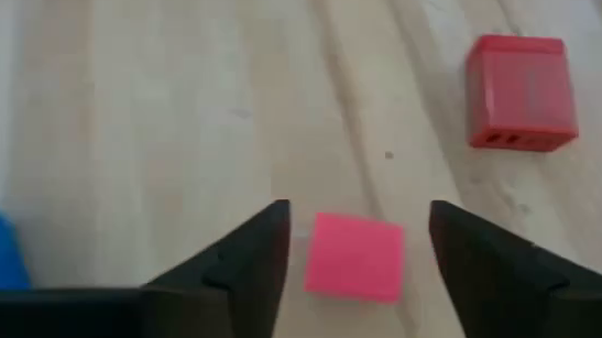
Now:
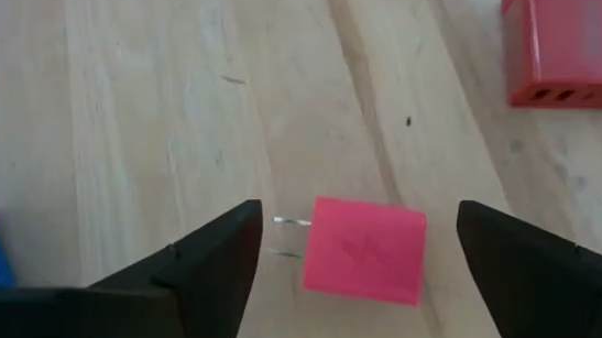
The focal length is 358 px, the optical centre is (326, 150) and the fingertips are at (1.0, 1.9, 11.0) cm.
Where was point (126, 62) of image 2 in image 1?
[145, 92]
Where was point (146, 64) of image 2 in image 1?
[164, 95]
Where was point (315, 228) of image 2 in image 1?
[316, 238]
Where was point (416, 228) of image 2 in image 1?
[397, 239]
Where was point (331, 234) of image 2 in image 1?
[330, 243]
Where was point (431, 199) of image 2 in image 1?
[408, 219]
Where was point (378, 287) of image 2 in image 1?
[366, 287]
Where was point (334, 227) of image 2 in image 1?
[332, 237]
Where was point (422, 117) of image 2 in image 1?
[400, 152]
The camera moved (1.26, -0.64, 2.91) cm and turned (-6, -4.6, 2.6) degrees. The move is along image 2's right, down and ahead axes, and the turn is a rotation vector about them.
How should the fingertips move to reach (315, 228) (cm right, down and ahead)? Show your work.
Match in image 1: (316, 238)
Lens distortion: small
With the camera's turn undone = (316, 238) rotated by (6, 4.6, -2.6) degrees = (348, 199)
Shift in x = 348 − 315 = 33 px
Pixels from centre = 348 − 326 = 22 px
Depth = (focal length × move right − pixels from centre × move ahead) ÷ shift = (358 × 1.26 − 22 × 2.91) ÷ 33 = (451.08 − 64.02) ÷ 33 = 387.06 ÷ 33 = 11.7 cm
Right of the camera = (x − centre x) × depth ÷ focal length = (315 − 326) × 11.7 ÷ 358 = -0.4 cm
Down from the camera = (y − centre y) × depth ÷ focal length = (228 − 150) × 11.7 ÷ 358 = 2.5 cm
Offset = (right, down, depth) − fingertips = (-0.4, 2.5, 11.7) − (1.0, 1.9, 11.0) = (-1.4, 0.6, 0.7) cm
Between the fingers? yes
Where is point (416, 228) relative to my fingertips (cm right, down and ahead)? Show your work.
Match in image 1: (397, 239)
Lens distortion: small
With the camera's turn undone = (397, 239) rotated by (6, 4.6, -2.6) degrees = (429, 197)
Shift in y = 197 − 228 = -31 px
Pixels from centre = 197 − 150 = 47 px
Depth = (focal length × move down − pixels from centre × move ahead) ÷ shift = (358 × (-0.64) − 47 × 2.91) ÷ (-31) = (-229.12 − 136.77) ÷ (-31) = -365.89 ÷ (-31) = 11.8 cm
Right of the camera = (x − centre x) × depth ÷ focal length = (416 − 326) × 11.8 ÷ 358 = 3.0 cm
Down from the camera = (y − centre y) × depth ÷ focal length = (228 − 150) × 11.8 ÷ 358 = 2.6 cm
Offset = (right, down, depth) − fingertips = (3.0, 2.6, 11.8) − (1.0, 1.9, 11.0) = (2.0, 0.7, 0.8) cm
Between the fingers? maybe
